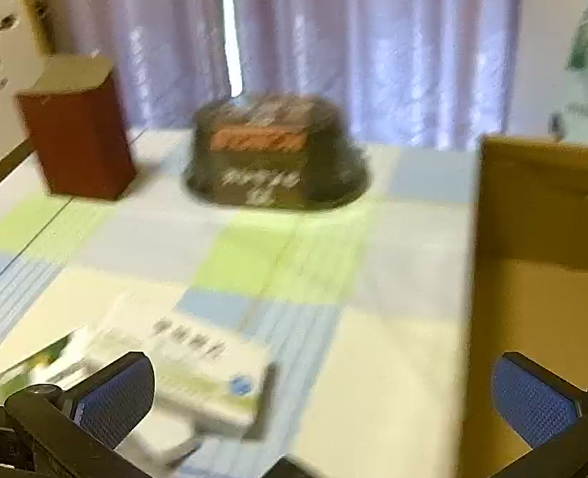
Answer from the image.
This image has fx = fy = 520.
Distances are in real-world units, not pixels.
**Question:** How far is it from the spot at column 355, row 425 over to the spot at column 527, row 42?
**Answer:** 1070 millimetres.

**Question:** depth from camera for the spot at column 527, row 42
**Answer:** 1098 millimetres.

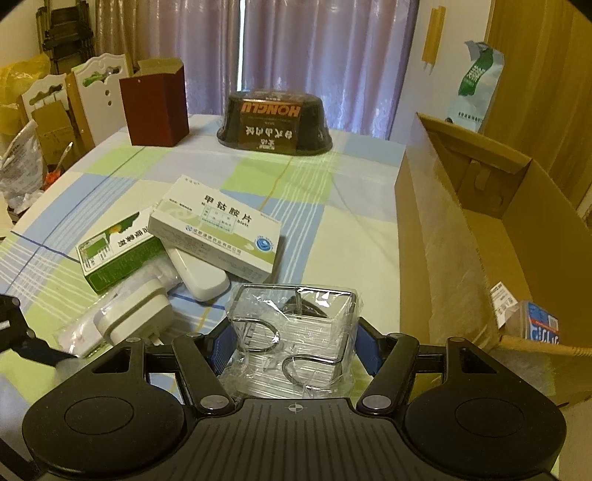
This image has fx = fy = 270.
**Question:** How far is it from the spot at column 174, row 259 over to the spot at column 147, row 55?
**Answer:** 1600 millimetres.

**Question:** depth from camera for the spot at column 174, row 259
**Answer:** 237 millimetres.

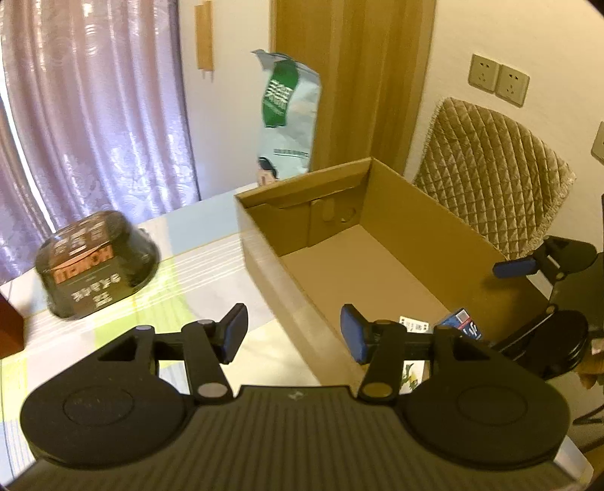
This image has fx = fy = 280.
**Question:** How far is it from the spot at column 102, row 190 over to the spot at column 138, row 417?
**Answer:** 1407 millimetres.

**Question:** depth from camera for the spot at column 96, row 114
**Answer:** 882 millimetres.

